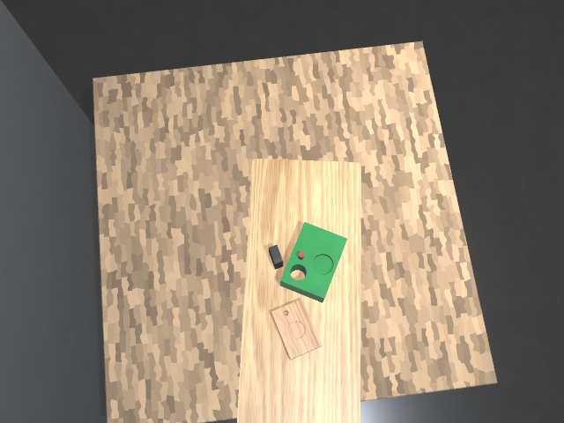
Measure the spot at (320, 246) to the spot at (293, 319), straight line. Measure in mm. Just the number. 153
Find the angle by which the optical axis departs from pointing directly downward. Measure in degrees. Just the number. 16
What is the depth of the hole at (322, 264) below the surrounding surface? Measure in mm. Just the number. 12
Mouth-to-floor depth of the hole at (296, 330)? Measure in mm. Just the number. 6
